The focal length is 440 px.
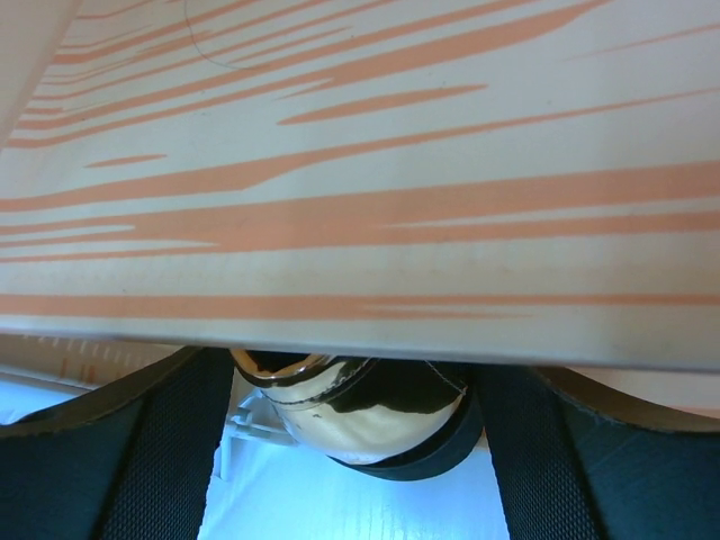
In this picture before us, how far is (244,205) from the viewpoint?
7.1 centimetres

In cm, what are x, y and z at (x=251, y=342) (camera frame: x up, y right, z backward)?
(-1.0, -1.5, -6.0)

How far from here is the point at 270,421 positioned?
195 mm

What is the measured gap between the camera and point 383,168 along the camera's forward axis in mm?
63

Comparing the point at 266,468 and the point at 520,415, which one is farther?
the point at 266,468

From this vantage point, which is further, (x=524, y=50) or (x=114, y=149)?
(x=114, y=149)

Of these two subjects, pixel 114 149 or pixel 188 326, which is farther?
pixel 114 149

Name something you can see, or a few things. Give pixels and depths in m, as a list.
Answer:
- shiny gold shoe (349,411): 0.115 m
- wood shelf board (360,169): 0.065 m

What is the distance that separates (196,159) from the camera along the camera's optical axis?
81mm

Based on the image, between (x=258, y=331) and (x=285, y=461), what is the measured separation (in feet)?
0.574

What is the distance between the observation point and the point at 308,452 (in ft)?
0.687

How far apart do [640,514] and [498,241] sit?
4.7cm

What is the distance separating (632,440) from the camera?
0.062m

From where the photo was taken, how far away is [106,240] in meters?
0.081

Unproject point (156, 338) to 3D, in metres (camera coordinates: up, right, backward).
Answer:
(-0.010, -0.031, -0.067)

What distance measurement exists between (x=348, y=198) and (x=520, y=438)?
77 millimetres

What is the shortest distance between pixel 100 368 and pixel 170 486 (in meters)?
0.048

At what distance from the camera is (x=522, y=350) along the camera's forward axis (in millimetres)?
47
